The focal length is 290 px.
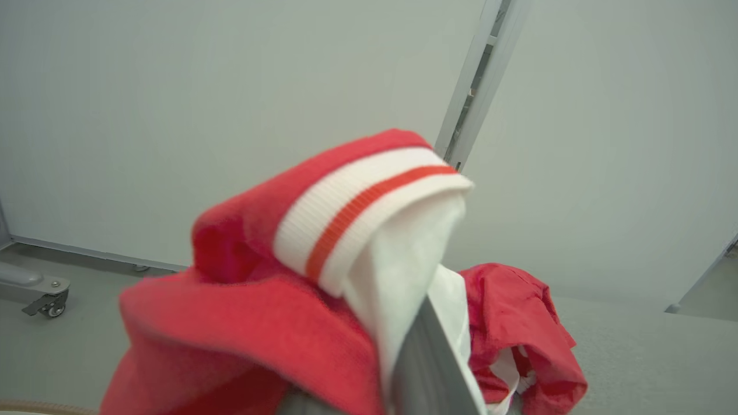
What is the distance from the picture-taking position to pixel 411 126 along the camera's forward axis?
630mm

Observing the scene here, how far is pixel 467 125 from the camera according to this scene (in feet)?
2.106

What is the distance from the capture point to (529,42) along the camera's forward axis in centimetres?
56.2

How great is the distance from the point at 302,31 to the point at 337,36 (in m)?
0.065

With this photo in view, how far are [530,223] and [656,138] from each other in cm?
35.9

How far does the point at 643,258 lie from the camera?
0.842 m

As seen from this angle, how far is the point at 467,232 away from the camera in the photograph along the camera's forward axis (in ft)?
2.477

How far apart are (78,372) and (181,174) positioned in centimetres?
43.5

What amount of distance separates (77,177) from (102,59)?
0.276 m

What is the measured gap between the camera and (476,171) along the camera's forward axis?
68.6cm

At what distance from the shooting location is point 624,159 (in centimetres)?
69.5

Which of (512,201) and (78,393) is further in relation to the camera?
(512,201)

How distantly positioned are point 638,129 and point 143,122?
1117 millimetres

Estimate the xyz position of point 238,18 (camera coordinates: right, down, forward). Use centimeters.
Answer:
(-23.7, -34.4, 50.8)

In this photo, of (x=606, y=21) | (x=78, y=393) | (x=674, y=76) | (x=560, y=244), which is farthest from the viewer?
(x=560, y=244)

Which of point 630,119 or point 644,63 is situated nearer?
point 644,63

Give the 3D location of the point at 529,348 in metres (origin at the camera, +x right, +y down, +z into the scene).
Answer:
(0.145, 0.128, 0.255)

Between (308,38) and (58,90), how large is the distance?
0.516m

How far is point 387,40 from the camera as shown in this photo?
0.546 m

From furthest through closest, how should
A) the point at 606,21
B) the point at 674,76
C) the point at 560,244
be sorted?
the point at 560,244 > the point at 674,76 > the point at 606,21

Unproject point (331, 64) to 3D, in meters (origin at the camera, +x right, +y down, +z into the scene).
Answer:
(-0.073, -0.281, 0.559)

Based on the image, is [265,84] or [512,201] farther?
[512,201]

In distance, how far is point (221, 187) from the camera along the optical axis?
2.133 ft
